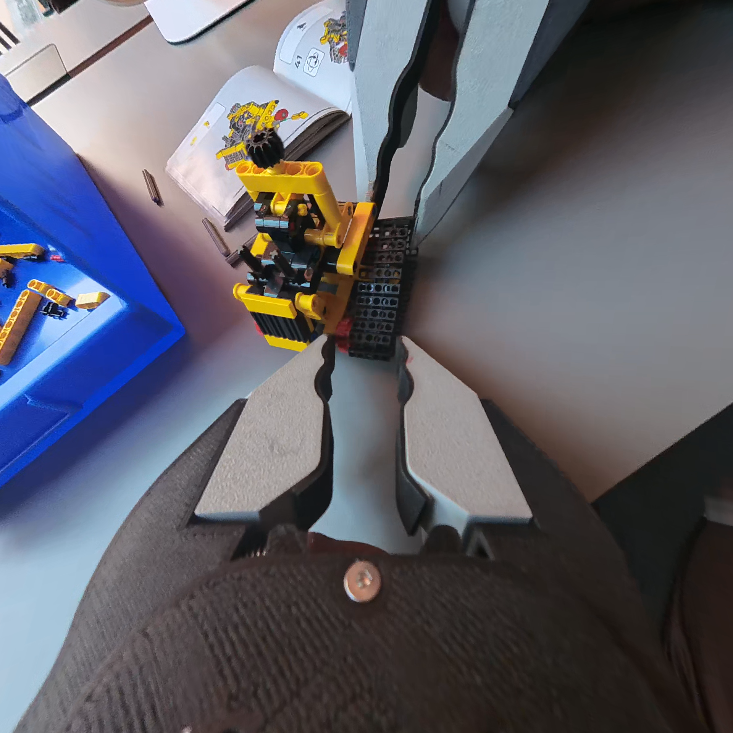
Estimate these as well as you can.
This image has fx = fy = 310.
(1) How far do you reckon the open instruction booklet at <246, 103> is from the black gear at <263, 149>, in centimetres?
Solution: Roughly 17.8 cm in a straight line.
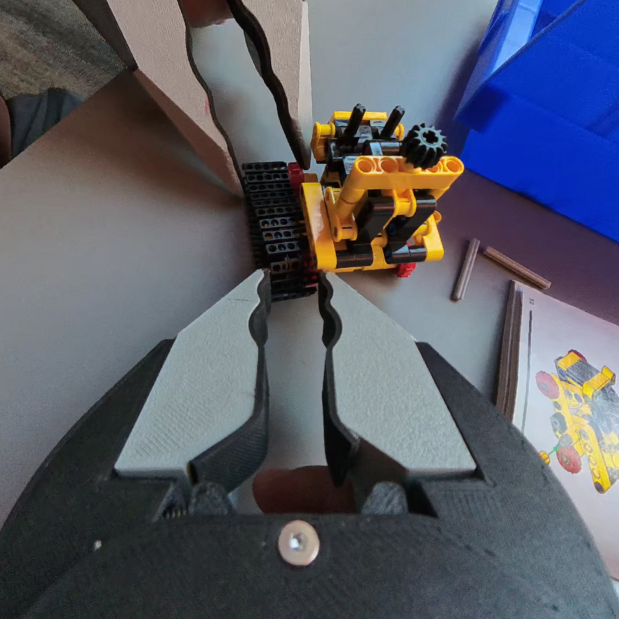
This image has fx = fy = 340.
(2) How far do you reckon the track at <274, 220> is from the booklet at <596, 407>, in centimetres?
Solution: Roughly 17.1 cm in a straight line.
